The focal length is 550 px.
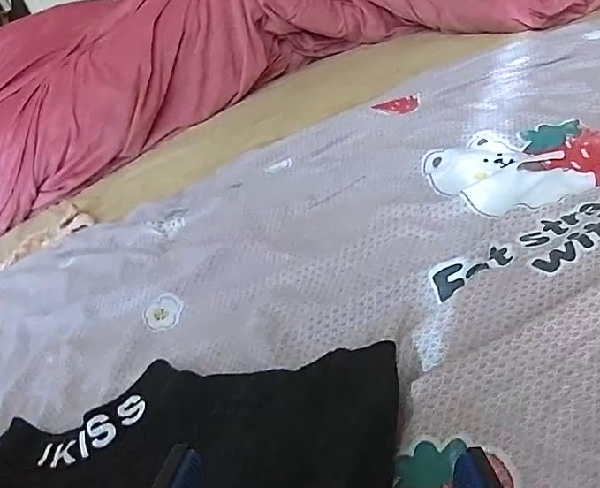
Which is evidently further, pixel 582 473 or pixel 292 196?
pixel 292 196

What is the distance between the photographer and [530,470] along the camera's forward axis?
18.0 cm

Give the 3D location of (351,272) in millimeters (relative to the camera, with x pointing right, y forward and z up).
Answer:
(33, 345, -18)

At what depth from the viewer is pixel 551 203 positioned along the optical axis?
31.9 cm

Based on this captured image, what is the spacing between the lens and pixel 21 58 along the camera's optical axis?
3.843 ft

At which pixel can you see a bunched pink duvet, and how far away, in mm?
(245, 10), 1053 mm

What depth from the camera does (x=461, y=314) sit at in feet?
0.884

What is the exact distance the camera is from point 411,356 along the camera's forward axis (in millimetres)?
260

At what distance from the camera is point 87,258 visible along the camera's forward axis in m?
0.587

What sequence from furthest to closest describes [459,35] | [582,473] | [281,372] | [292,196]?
[459,35]
[292,196]
[281,372]
[582,473]

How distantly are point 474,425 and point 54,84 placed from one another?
1108 mm

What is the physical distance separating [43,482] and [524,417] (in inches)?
11.16

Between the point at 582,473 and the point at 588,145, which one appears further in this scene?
the point at 588,145

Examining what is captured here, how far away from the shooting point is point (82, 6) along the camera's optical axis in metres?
1.260

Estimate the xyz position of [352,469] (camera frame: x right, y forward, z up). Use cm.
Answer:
(2.1, 20.4, -9.0)

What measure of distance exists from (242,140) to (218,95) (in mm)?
348

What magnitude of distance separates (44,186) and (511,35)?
955mm

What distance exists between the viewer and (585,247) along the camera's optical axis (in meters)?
0.268
